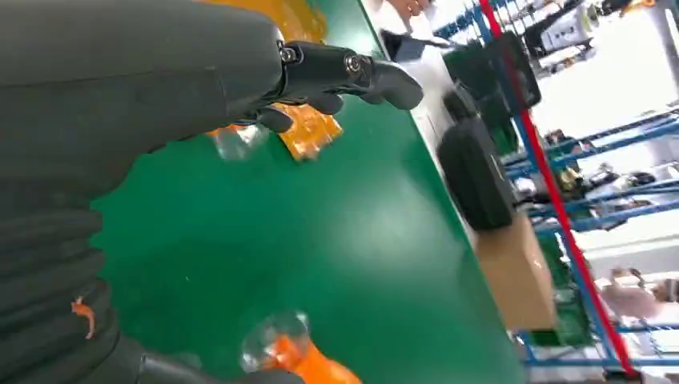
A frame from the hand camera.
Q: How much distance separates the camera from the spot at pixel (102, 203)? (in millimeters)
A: 237 millimeters
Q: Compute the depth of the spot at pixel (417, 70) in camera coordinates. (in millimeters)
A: 977 millimeters
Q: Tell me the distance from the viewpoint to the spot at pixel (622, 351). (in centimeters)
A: 287.9 centimeters
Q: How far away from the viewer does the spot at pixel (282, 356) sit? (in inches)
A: 11.3 inches
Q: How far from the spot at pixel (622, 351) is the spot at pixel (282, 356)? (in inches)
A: 147.3 inches
